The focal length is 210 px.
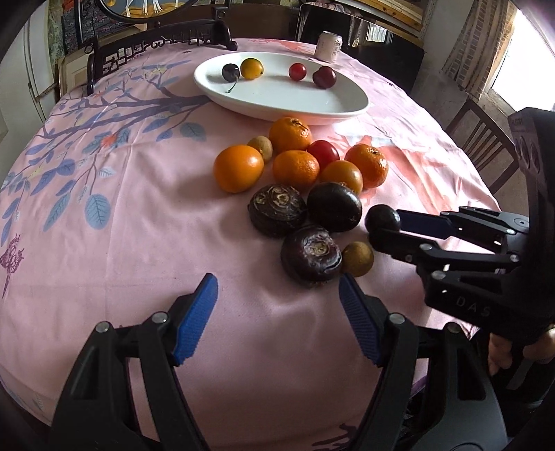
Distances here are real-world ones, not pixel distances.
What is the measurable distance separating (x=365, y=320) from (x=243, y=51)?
60.1 centimetres

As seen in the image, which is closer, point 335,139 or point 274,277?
point 274,277

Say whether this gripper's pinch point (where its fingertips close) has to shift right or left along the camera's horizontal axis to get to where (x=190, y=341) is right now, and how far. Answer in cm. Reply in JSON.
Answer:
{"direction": "left", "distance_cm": 3.6}

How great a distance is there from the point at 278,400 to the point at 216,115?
0.275 meters

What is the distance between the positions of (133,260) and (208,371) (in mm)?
90

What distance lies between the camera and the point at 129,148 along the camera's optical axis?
0.583 feet

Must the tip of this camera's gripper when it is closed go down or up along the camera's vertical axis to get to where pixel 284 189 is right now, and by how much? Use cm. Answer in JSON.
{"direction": "up", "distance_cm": 5.7}

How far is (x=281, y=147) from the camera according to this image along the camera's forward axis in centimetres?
18.4

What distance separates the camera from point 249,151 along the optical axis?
0.157 m

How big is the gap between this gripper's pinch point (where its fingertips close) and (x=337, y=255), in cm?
4.1

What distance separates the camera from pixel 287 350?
10.8cm

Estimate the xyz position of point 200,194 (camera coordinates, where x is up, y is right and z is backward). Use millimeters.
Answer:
(21, -62, -162)

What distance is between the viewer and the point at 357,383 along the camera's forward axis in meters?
0.098

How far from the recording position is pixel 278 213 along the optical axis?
141 millimetres

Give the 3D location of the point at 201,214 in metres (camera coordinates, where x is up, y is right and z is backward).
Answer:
(0.004, -0.057, -0.152)

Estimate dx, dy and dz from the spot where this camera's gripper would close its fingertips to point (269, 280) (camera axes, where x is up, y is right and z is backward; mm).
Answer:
(-4, -5, -3)

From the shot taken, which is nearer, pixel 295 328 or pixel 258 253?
pixel 295 328

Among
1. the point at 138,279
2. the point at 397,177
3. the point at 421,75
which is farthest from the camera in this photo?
the point at 421,75

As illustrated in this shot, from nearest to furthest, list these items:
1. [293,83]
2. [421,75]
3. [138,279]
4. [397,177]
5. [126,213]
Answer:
[138,279]
[126,213]
[397,177]
[293,83]
[421,75]

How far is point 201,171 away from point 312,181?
0.095 m

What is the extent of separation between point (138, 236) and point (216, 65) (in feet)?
0.960

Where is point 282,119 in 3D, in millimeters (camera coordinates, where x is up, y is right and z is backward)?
(92, 5, -180)

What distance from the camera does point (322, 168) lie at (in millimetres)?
177

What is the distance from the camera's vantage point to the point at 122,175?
6.25 inches

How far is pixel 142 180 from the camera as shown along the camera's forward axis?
0.521 feet

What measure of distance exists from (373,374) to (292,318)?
7.0cm

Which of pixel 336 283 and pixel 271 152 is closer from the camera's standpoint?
pixel 336 283
